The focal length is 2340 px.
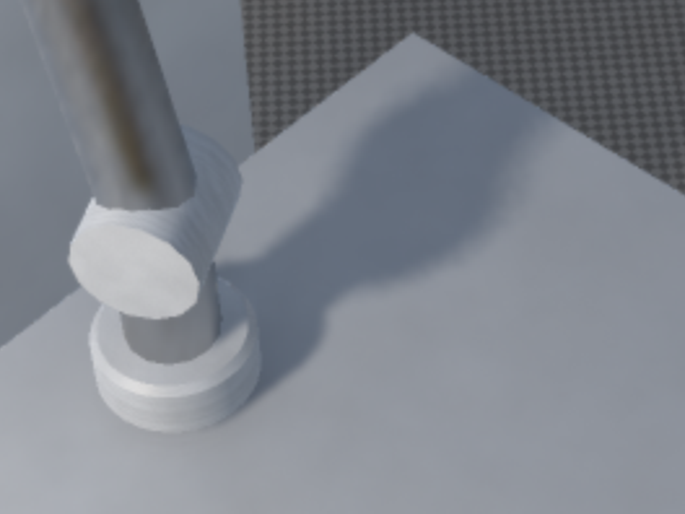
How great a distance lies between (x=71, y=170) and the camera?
1442 mm

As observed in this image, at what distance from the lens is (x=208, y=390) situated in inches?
44.73

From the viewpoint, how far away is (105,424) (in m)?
1.163

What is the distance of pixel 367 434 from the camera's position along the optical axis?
1.151m

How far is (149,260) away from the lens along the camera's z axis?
1.069 meters

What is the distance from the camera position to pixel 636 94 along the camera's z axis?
2604 mm

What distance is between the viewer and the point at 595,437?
1.144m

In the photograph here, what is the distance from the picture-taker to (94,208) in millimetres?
1075

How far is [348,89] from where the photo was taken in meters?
1.315
